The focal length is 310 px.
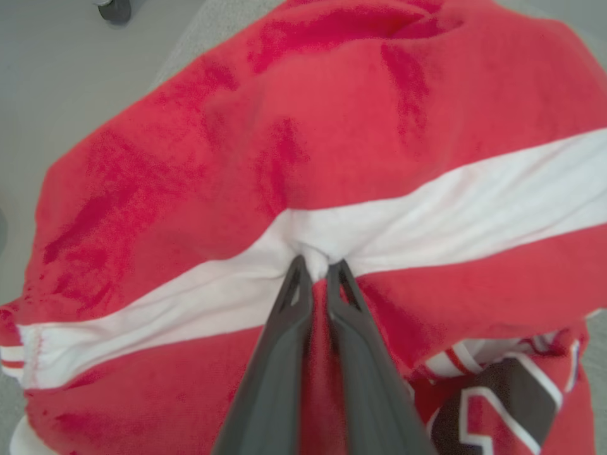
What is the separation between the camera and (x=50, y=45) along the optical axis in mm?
635

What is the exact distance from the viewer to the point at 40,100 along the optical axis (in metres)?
0.609

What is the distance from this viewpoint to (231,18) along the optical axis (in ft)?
0.710

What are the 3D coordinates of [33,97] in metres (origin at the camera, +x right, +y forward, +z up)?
(-0.524, 0.609, 0.252)

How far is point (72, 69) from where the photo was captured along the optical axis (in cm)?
62.0

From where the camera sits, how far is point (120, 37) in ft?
2.051

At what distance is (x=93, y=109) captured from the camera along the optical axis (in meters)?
0.600

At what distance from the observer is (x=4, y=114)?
23.23 inches

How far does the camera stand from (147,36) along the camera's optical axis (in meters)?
0.617

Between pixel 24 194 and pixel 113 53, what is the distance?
314mm

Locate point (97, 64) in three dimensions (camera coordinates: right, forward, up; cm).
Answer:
(-40.6, 61.9, 32.2)

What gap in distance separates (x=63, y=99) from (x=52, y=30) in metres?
0.179

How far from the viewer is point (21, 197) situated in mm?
546

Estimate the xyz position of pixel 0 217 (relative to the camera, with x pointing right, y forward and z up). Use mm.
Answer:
(-511, 538, 17)
